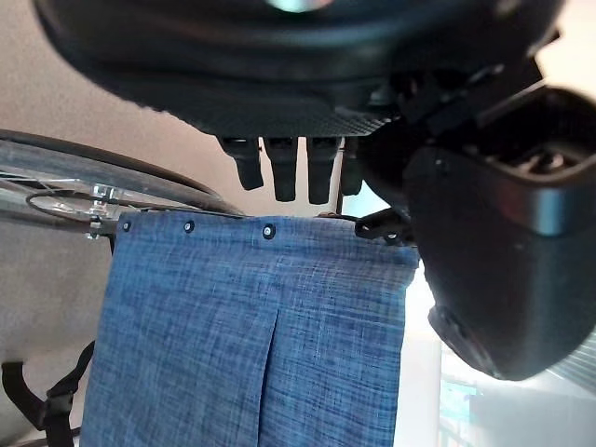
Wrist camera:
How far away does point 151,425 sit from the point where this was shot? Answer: 0.316 metres.
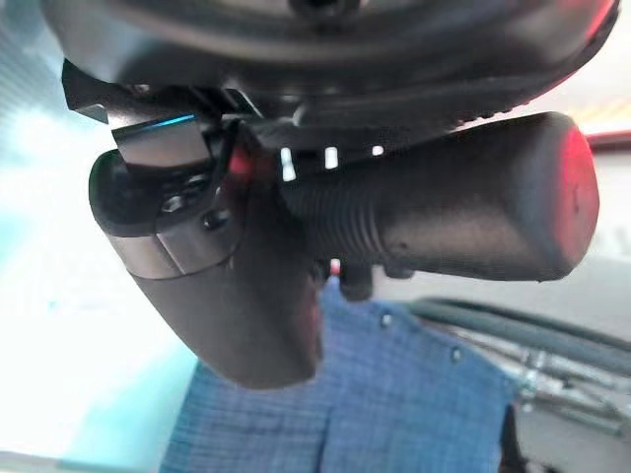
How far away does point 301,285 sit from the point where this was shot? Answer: 0.079 metres.
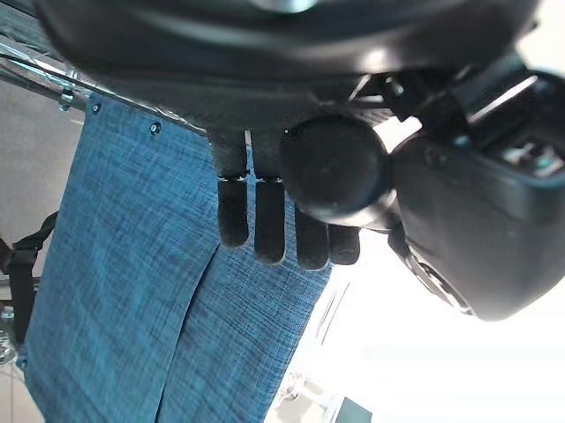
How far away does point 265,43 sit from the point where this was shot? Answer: 0.045 metres.
